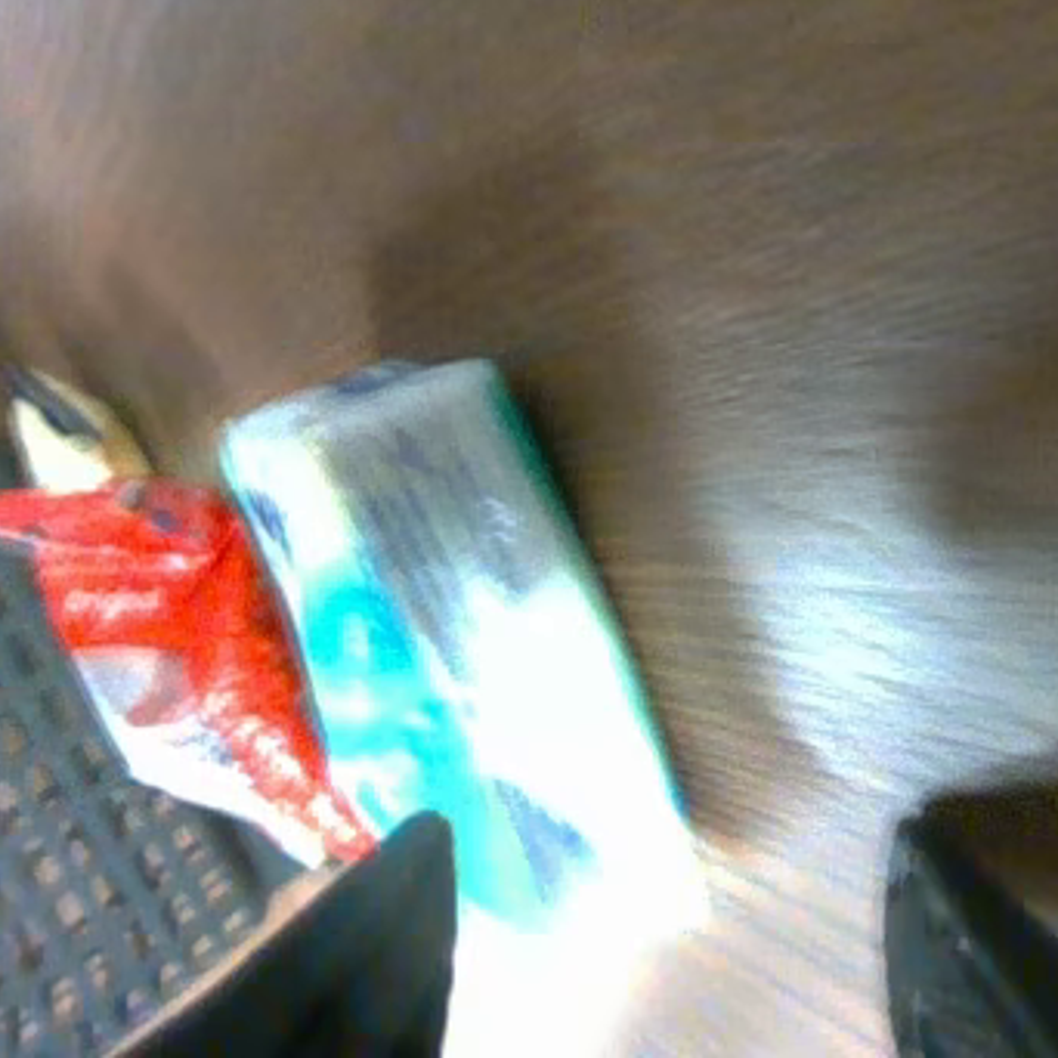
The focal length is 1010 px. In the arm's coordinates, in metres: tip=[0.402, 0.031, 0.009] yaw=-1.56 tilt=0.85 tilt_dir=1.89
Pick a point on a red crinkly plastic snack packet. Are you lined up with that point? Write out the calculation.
Red crinkly plastic snack packet: at (153, 580)
Going straight down, the gripper lands at: (779, 775)
Gap right in the image ~ -0.203 m
Gap up in the image ~ -0.100 m (measured parallel to the ground, though from here the point appears above the landing spot)
Image right, in the arm's axes = (cos(yaw), sin(yaw)) = (cos(-1.56), sin(-1.56)) = (0.011, -1.000)
Image up, in the arm's axes = (-sin(yaw), cos(yaw)) = (1.000, 0.011)
Move = gap right * image right + gap up * image up = -0.203 * (0.011, -1.000) + (-0.100) * (1.000, 0.011) = (-0.102, 0.202) m
Goal = tip + move = (0.402, 0.031) + (-0.102, 0.202) = (0.300, 0.233) m
Distance to move = sqrt((-0.102)**2 + 0.202**2) = 0.226 m
Lined up (within 0.02 m)? 0.226 >= 0.02, so no
